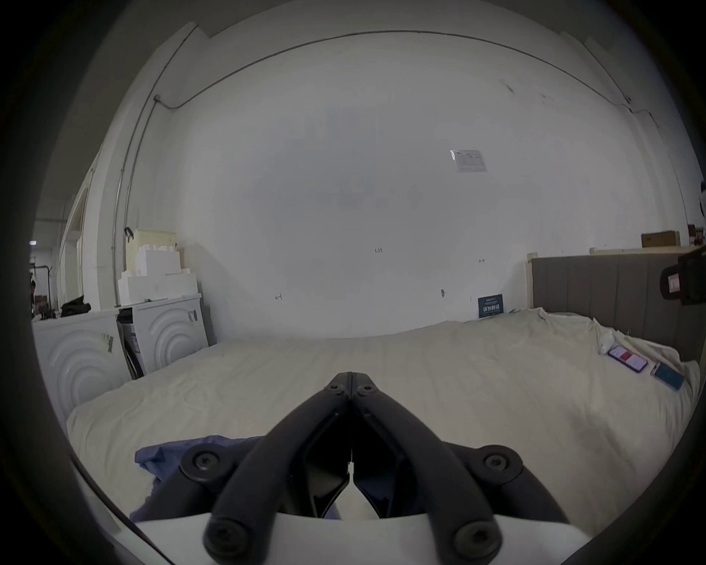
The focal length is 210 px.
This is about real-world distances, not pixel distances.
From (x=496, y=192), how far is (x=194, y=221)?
7.186ft

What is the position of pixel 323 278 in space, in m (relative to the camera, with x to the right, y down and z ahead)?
(-0.170, -0.022, 1.220)

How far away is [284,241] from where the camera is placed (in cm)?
123.9

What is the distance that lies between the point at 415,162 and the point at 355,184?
0.397m

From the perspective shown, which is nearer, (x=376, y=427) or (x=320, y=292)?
(x=376, y=427)

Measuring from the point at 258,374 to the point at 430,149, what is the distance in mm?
1501

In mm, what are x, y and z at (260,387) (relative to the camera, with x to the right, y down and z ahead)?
(-311, 355, 610)

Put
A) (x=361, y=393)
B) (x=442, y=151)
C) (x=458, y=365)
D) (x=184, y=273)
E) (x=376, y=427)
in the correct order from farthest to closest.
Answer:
(x=184, y=273) → (x=442, y=151) → (x=458, y=365) → (x=361, y=393) → (x=376, y=427)

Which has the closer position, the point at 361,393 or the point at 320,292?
the point at 361,393

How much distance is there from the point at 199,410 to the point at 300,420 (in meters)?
0.664

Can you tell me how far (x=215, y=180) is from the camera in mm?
1282

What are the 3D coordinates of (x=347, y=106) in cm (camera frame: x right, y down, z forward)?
(-3.4, -121.5, 112.3)

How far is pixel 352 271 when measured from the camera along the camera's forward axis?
47.12 inches

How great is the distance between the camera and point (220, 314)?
134.0 cm

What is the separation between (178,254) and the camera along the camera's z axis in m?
1.111

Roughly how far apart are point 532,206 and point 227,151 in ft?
7.398

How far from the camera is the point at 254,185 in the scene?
124.1cm

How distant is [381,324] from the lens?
46.80 inches

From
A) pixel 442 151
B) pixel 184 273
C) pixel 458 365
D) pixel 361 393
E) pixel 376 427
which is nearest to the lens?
pixel 376 427

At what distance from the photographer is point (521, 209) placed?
1.031m

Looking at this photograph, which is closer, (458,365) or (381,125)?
(458,365)

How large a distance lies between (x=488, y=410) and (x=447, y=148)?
1372 millimetres

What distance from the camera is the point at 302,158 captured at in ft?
3.896
